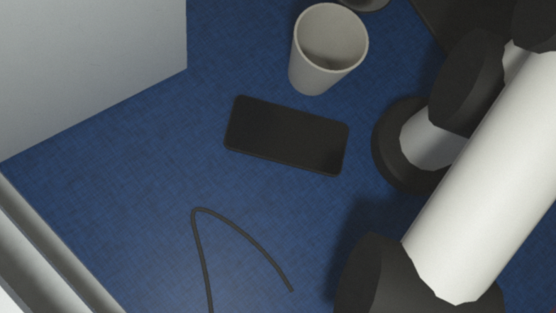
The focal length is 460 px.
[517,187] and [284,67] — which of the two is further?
[284,67]

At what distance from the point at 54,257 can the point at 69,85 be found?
186 millimetres

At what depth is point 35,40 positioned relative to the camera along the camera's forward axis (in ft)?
1.207

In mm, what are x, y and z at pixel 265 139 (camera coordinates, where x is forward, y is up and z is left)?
(575, 21, 15)

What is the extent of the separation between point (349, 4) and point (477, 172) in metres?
0.390

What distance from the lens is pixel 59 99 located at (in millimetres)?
471

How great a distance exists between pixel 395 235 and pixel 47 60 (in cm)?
43.5

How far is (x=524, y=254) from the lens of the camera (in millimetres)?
608

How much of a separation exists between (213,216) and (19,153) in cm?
23.4

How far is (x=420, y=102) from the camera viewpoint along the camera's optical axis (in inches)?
23.53

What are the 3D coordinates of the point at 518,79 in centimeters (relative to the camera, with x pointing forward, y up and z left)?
(33.9, 5.6, -17.6)

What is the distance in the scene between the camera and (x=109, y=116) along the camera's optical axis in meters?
0.555

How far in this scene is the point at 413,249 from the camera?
0.362m

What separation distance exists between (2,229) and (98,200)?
16.1 centimetres

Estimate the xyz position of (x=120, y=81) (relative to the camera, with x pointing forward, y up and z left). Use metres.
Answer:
(0.514, 0.083, 0.177)

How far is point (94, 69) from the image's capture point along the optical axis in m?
0.459

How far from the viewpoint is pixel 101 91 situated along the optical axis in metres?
0.508

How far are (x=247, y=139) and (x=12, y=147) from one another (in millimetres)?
263

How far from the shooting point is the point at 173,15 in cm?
45.6
